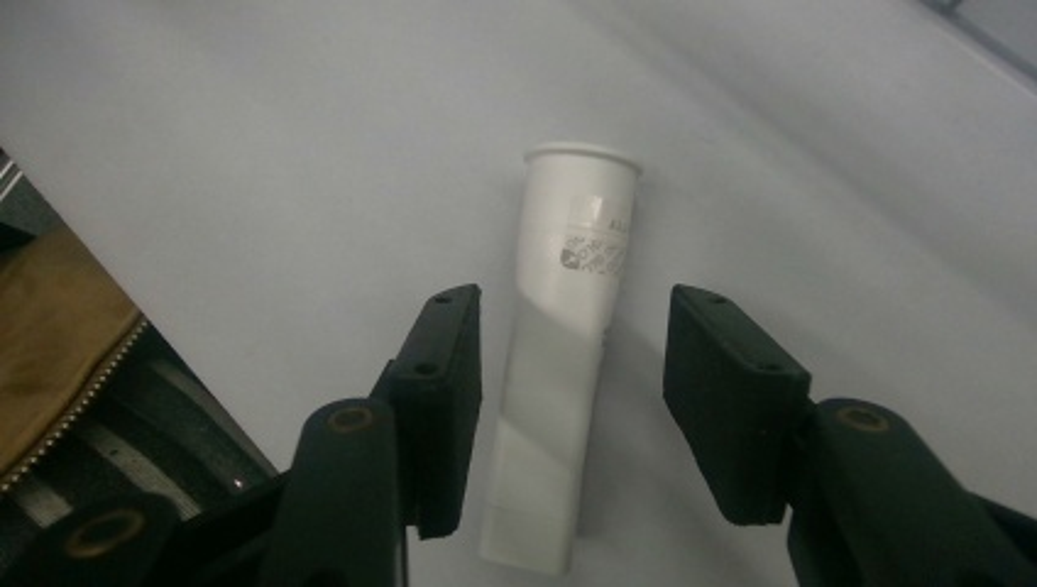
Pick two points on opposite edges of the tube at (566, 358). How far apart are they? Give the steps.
Physical size ≈ 2.0 cm
Edges: (509, 348), (600, 364)
Size in pixels = √((600 − 509)² + (364 − 348)²) = 92 px
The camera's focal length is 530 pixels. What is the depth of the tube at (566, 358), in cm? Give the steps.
Depth = focal length × physical size ÷ size in pixels = 530 × 2.0 ÷ 92 = 11.5 cm
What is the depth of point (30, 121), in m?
0.17
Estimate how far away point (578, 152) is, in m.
0.11
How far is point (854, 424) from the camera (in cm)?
6.5
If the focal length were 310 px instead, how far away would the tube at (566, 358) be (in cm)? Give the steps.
Depth = focal length × physical size ÷ size in pixels = 310 × 2.0 ÷ 92 = 6.7 cm
